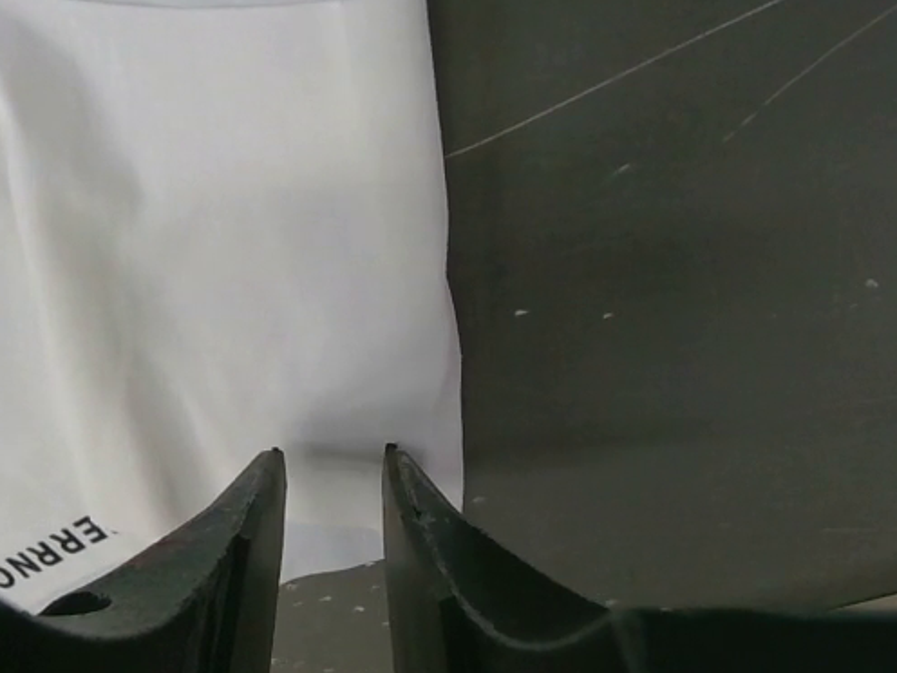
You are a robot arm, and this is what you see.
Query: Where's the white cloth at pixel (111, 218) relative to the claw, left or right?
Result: left
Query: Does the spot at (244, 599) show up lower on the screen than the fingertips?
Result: yes
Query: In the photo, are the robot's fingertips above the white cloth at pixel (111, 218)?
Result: no
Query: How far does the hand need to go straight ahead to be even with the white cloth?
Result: 0.027 m
